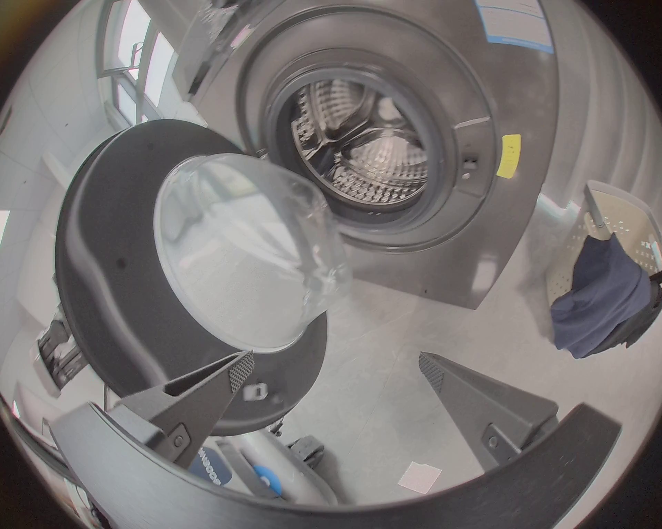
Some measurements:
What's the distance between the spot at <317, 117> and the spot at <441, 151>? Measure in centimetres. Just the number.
51.2
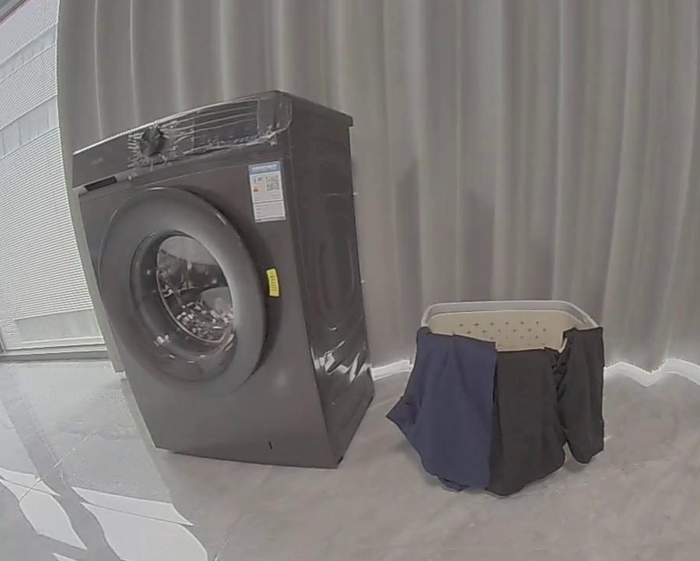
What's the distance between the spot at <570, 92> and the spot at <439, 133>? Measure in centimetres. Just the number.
40.8
